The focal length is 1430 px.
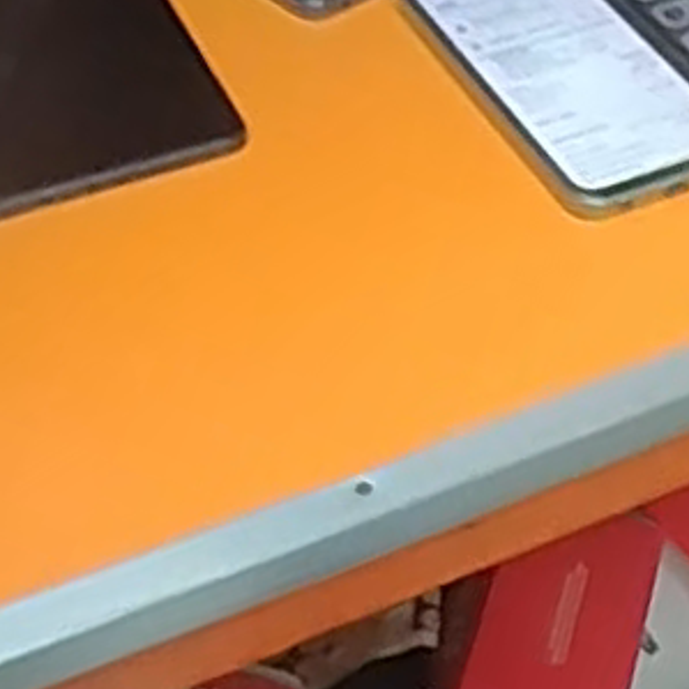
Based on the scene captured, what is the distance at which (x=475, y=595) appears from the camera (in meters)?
0.948

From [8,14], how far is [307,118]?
139 millimetres

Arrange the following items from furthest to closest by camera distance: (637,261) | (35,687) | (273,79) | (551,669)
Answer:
1. (551,669)
2. (273,79)
3. (637,261)
4. (35,687)

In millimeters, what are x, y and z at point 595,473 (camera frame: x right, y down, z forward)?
(82, 42, 462)

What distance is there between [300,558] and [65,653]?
72 millimetres

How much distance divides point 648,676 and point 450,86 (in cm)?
58.0

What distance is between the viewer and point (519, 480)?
0.446 m

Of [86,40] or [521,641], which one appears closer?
[86,40]

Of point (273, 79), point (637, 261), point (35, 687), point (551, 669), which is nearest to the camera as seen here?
point (35, 687)

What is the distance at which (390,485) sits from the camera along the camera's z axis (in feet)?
1.436

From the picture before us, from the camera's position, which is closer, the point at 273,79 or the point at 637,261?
the point at 637,261

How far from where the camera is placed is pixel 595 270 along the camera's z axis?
0.542 metres

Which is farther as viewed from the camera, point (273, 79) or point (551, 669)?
point (551, 669)

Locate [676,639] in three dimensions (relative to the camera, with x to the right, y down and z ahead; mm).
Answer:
(246, 219, 1039)

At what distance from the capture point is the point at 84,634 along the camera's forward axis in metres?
0.410

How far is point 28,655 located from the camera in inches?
15.94

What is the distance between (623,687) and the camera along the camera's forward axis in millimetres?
949

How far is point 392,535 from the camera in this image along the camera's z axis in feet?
1.437

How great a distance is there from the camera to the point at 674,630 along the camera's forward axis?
3.424 feet

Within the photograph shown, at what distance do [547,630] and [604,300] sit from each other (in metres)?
0.461

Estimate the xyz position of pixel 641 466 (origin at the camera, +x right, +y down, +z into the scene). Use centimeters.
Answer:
(9.9, 4.1, 47.0)

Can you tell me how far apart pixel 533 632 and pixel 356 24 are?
1.583 ft

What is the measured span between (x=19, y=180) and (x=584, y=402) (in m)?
0.238
